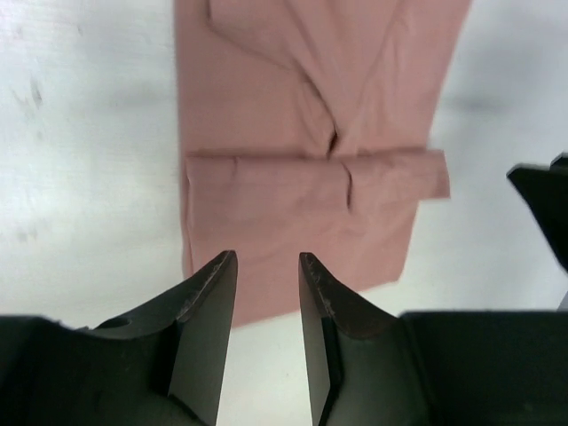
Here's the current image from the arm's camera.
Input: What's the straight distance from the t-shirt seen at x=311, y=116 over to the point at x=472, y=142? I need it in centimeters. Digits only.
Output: 20.5
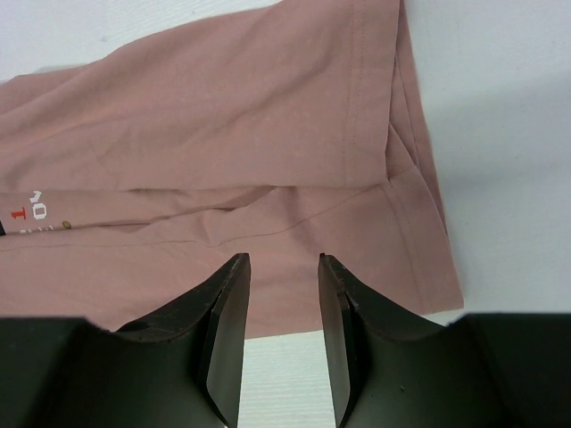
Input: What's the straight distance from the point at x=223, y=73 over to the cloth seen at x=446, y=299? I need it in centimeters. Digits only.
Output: 21.2
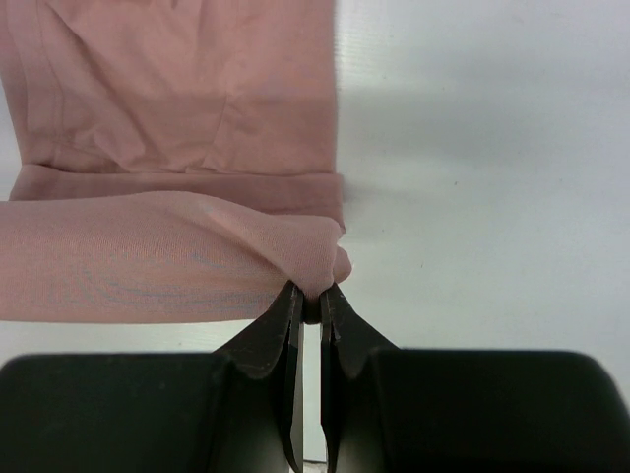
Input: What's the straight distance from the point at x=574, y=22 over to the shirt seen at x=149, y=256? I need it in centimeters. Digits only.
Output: 29.0
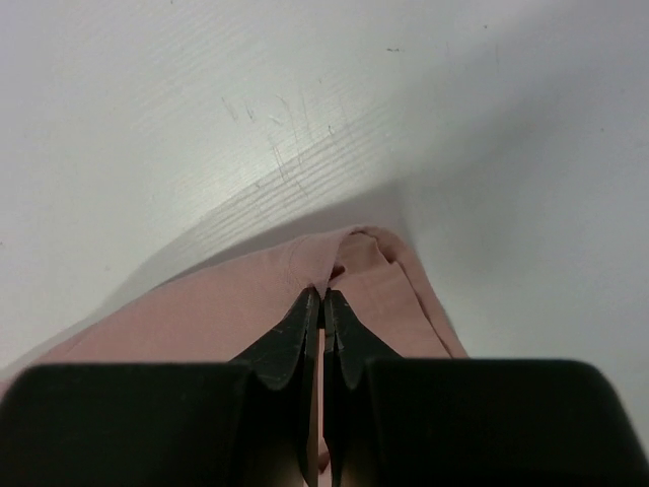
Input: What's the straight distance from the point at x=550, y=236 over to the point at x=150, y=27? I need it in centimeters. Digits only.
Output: 26.0
